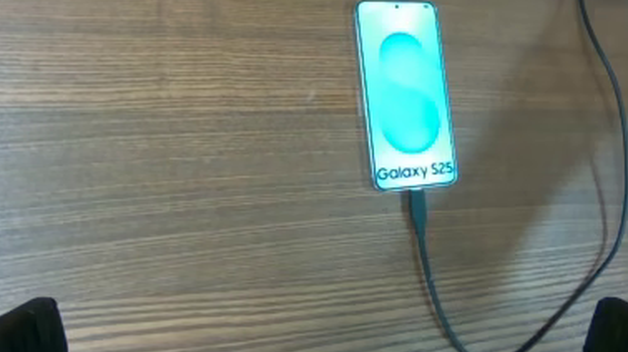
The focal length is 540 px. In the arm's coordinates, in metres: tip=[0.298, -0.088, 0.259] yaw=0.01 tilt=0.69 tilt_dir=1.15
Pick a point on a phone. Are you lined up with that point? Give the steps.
Phone: pixel (404, 98)
Going straight down, the gripper lands at: (189, 249)
Gap right in the image: about 0.153 m
Gap up in the image: about 0.112 m
Image right, in the arm's axes = (cos(yaw), sin(yaw)) = (cos(0.01), sin(0.01)) = (1.000, 0.010)
Image up, in the arm's axes = (-sin(yaw), cos(yaw)) = (-0.010, 1.000)
Move = gap right * image right + gap up * image up = 0.153 * (1.000, 0.010) + 0.112 * (-0.010, 1.000) = (0.152, 0.114) m
New position = tip + move = (0.298, -0.088) + (0.152, 0.114) = (0.450, 0.026) m
Distance to move = sqrt(0.152^2 + 0.114^2) = 0.190 m
Lined up (within 0.02 m)? 0.190 >= 0.02, so no
